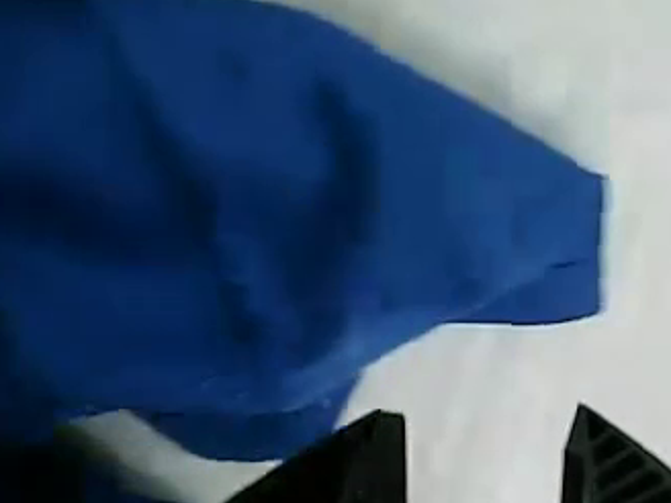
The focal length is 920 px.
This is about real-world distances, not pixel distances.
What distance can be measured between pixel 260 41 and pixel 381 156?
0.074ft

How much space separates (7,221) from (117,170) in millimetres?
16

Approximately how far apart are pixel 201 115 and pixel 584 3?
65mm

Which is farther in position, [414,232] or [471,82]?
[471,82]

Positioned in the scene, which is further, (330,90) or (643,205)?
(643,205)

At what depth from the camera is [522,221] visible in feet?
0.46

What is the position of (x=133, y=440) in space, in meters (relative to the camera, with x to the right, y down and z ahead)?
(-0.041, 0.038, 0.192)

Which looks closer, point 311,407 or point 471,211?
point 471,211

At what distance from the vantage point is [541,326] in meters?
0.17

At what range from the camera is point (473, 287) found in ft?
0.46

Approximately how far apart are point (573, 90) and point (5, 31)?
8.7 cm

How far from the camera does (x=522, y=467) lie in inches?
7.35

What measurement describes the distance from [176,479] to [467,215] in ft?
0.31

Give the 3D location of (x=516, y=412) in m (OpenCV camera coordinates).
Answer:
(0.036, 0.032, 0.182)

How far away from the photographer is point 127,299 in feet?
0.45

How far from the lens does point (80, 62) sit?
12.8 centimetres

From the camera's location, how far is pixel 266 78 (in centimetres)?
13.2

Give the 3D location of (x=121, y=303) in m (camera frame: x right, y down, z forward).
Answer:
(-0.030, 0.008, 0.137)

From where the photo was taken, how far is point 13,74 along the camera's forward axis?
0.417ft

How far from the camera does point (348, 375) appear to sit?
0.479 feet

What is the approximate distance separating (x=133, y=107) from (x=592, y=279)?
82 mm
